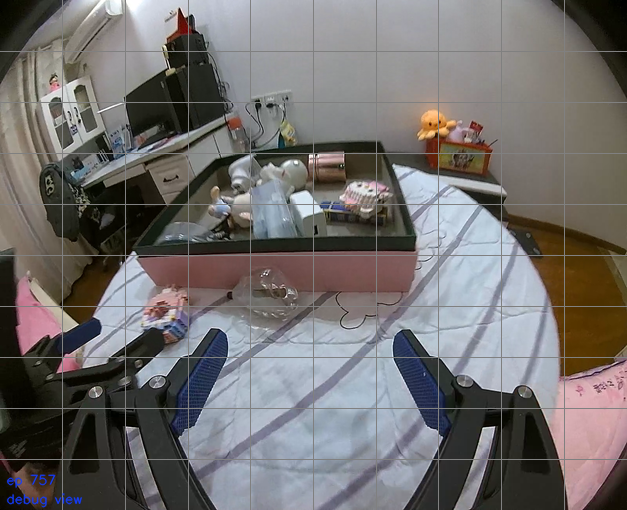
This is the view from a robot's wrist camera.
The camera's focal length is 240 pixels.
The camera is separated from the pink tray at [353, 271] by 189mm.
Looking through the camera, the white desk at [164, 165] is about 955mm away.
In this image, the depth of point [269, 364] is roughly 171mm.
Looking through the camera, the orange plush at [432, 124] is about 884mm away.
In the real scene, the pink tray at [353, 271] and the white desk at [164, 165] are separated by 1182mm, point to point.
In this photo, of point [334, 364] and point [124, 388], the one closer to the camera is point [124, 388].
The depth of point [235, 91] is 1101mm.
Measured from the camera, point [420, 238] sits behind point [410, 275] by 56mm.
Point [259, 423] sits 138mm from the camera.
